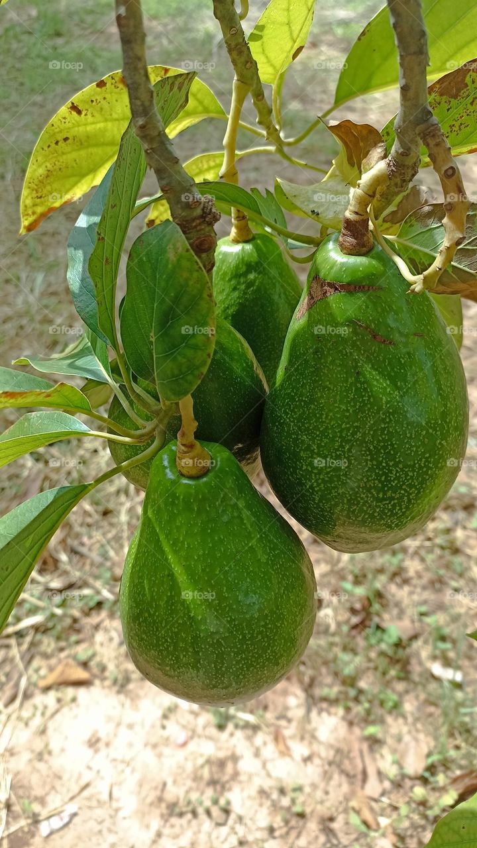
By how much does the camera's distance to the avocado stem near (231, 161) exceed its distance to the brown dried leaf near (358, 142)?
9.1 cm.
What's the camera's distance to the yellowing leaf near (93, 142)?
61.8 cm.
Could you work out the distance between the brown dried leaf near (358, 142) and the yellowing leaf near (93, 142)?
19.3 cm.
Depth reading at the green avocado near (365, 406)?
50.2 cm.
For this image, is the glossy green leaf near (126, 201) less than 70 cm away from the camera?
Yes.
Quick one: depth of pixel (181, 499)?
54.1 cm.
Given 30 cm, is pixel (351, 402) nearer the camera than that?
No.
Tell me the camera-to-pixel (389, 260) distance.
51.2 cm.
